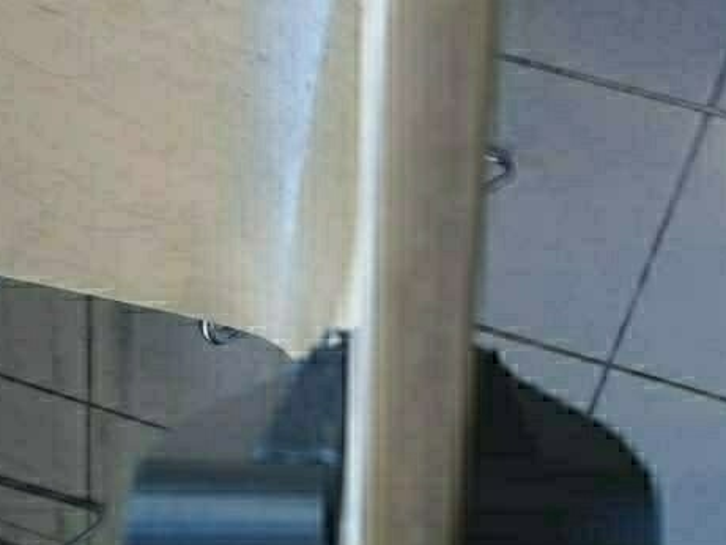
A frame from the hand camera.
Input: For the surface at (x=687, y=19) and the surface at (x=662, y=446), which is farther from the camera?
Output: It's the surface at (x=662, y=446).
Input: For the surface at (x=150, y=392) and the surface at (x=635, y=82), which is farther from the camera?
Output: It's the surface at (x=150, y=392).
Input: For the surface at (x=687, y=503) and the surface at (x=580, y=25), which is farther from the camera?
Output: It's the surface at (x=687, y=503).
Input: Measure the surface at (x=196, y=333) to the surface at (x=580, y=25), straight line. Measure in millimetres.
Output: About 527 millimeters apart.
Input: From this vantage point, how far off is the surface at (x=196, y=333), in millimetres?
Output: 1107 millimeters or so.
